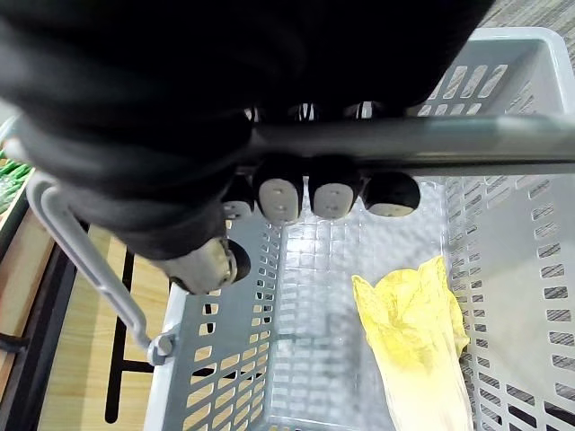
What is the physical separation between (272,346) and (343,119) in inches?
11.71

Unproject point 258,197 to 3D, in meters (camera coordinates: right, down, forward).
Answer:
(-0.007, -0.010, 0.091)

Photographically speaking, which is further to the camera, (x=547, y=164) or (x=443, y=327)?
(x=443, y=327)

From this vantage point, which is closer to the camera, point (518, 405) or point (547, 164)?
point (547, 164)

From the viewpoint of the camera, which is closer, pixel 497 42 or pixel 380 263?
pixel 497 42

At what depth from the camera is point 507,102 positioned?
210mm

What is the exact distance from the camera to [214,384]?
0.211m

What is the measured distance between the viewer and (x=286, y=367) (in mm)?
316

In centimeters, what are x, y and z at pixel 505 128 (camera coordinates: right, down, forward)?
(6.2, -2.7, 7.4)

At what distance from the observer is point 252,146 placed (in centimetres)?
8.6

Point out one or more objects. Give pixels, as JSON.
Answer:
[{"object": "yellow-white leafy vegetable", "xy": [418, 332]}]

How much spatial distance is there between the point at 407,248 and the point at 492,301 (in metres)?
0.101

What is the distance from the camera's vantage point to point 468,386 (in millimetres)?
255

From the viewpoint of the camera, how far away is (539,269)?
0.581 ft

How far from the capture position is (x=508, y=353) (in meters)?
0.206

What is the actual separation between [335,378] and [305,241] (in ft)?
0.524

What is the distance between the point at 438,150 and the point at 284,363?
0.994 feet

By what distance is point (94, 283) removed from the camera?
112mm
